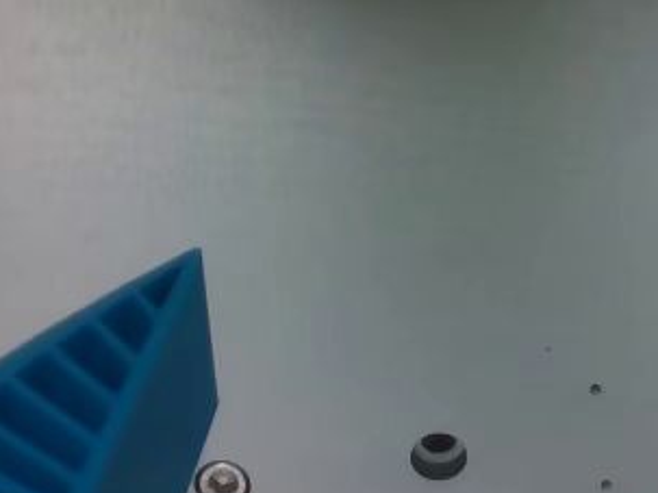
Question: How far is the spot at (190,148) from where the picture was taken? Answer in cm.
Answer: That's 39 cm.

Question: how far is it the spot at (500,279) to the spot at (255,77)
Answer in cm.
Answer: I'd say 10 cm.

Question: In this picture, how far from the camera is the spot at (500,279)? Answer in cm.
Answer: The spot at (500,279) sits about 40 cm away.

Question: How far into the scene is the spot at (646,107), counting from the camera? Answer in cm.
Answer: 37 cm or so.

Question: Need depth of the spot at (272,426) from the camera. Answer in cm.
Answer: Close to 43 cm.

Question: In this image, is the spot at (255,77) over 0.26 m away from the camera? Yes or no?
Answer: Yes.

